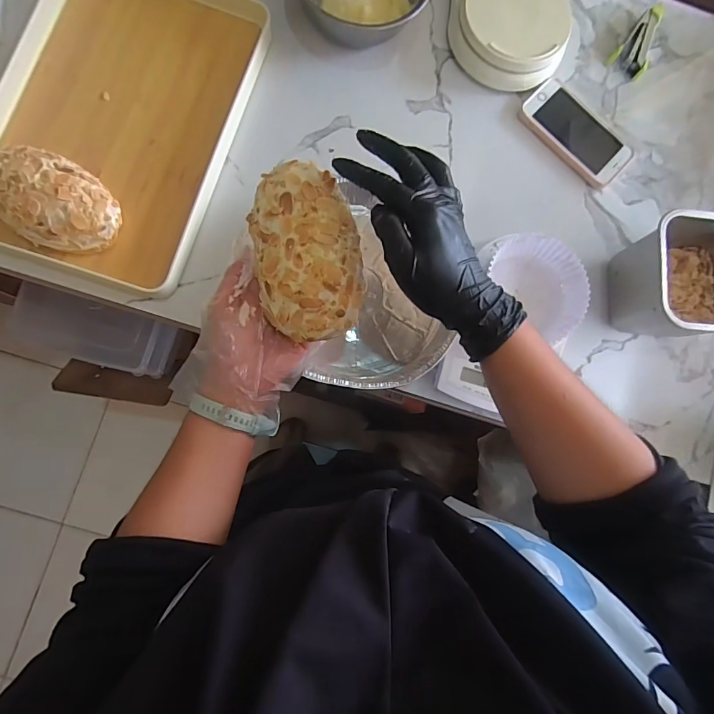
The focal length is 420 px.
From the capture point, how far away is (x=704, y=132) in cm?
53.5

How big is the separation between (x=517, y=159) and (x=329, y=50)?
253 mm

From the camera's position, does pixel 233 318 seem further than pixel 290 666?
Yes

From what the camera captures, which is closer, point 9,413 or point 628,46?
point 628,46

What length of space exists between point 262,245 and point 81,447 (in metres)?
1.177

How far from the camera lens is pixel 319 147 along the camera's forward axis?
47.6 cm

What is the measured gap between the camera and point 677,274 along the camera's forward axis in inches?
18.36

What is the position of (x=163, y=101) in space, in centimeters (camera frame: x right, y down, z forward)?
(-21.7, -28.5, 46.1)

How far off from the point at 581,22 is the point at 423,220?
18.66 inches

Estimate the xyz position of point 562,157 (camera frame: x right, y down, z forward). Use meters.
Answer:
(0.243, -0.237, 0.507)

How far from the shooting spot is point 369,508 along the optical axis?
210 mm

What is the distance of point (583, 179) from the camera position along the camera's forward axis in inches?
19.97

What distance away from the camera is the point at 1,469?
44.90 inches

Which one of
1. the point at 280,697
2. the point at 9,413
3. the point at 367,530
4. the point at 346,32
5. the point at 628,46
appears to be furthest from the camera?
the point at 9,413

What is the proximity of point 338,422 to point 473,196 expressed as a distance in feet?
3.329

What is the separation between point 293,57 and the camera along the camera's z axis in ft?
1.581

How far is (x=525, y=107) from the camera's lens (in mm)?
506

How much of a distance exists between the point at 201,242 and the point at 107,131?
0.155m

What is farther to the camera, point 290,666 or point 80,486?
point 80,486

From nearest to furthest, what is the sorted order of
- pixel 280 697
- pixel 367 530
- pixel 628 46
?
pixel 280 697 < pixel 367 530 < pixel 628 46

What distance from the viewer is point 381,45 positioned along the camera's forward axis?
0.504 m

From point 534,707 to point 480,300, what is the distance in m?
0.222

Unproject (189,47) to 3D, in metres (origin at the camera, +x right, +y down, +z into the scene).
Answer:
(-0.190, -0.350, 0.470)
